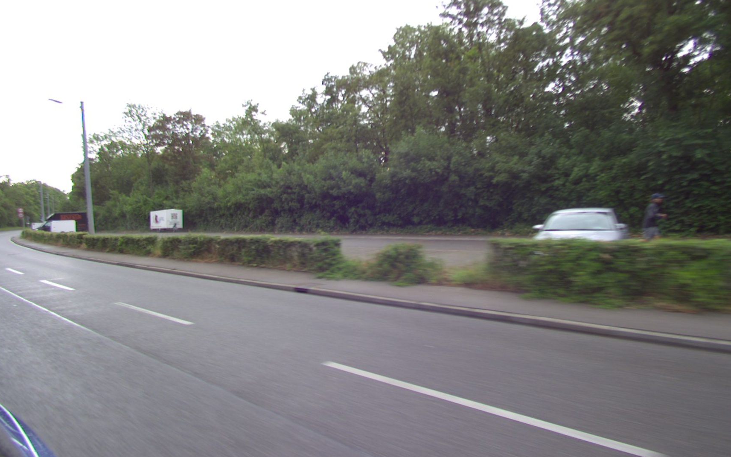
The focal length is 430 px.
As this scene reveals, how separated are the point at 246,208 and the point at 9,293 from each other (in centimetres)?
3523

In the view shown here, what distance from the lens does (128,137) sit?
209 ft

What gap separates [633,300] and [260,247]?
32.6 ft

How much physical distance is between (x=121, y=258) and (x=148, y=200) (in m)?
50.0

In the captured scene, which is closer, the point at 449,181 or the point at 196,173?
the point at 449,181

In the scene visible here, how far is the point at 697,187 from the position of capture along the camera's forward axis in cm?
1939

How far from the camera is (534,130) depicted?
97.1 feet

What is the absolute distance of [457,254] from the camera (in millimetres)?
14762

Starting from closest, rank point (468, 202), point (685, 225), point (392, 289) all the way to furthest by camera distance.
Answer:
point (392, 289) → point (685, 225) → point (468, 202)

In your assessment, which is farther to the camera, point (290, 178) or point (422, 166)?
point (290, 178)

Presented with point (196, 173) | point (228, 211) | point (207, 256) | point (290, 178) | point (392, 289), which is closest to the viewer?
point (392, 289)

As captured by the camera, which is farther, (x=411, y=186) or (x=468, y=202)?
(x=411, y=186)

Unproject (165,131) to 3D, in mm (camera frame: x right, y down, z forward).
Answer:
(-27705, -13061, 58449)

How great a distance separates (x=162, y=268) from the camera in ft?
49.0

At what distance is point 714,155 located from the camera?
18.8 m

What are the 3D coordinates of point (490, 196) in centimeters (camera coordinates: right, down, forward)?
(777, -193, 2660)

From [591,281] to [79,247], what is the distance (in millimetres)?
29684

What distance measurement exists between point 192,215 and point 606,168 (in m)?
47.4

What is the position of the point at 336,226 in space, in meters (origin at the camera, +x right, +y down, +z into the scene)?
(-2.38, -0.16, 35.48)

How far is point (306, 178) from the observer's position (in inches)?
1331

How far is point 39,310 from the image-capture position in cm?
783

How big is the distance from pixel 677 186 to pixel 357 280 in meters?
18.1

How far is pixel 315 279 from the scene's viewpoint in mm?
10544
